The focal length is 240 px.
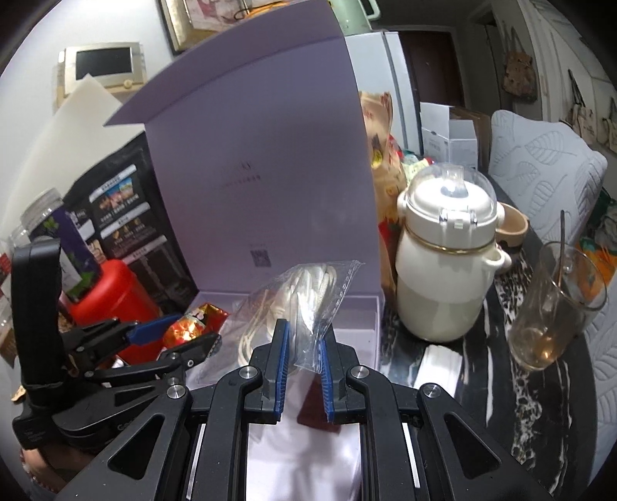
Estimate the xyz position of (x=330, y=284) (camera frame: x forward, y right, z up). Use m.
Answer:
(0.136, 0.015, -0.012)

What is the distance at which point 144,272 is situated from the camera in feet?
0.868

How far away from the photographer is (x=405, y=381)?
0.622 ft

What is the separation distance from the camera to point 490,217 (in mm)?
127

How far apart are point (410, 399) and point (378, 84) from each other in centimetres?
84.5

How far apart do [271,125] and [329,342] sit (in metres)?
0.157

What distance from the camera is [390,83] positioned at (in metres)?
0.573

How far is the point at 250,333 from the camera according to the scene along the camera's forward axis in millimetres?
150

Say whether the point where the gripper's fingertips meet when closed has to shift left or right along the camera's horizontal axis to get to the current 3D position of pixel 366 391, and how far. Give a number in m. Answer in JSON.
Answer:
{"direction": "right", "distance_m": 0.020}

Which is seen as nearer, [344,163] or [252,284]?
[344,163]

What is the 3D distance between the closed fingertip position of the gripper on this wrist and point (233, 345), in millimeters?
57

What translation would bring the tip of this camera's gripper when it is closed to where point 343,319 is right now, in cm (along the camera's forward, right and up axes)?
(11.4, 4.1, -2.3)

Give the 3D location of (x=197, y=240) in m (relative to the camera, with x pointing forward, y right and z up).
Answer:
(0.241, -0.115, 0.025)

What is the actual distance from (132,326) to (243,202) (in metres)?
0.146

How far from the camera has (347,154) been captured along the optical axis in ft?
0.513

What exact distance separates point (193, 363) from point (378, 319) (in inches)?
5.88

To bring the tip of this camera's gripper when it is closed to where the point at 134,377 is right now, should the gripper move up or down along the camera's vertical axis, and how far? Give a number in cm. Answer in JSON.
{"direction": "down", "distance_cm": 3.0}

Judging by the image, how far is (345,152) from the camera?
15.6cm

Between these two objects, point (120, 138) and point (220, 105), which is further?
point (120, 138)

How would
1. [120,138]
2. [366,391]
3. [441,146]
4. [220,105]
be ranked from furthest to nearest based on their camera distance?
[441,146] → [120,138] → [220,105] → [366,391]

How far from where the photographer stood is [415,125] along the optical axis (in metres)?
0.637

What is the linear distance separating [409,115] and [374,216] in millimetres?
707

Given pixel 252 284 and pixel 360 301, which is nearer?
pixel 360 301

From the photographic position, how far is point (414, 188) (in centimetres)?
16.7

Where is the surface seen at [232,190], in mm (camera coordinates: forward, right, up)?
(198, -63, 65)

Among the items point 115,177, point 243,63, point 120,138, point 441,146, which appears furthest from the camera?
point 441,146

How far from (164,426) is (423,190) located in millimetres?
198
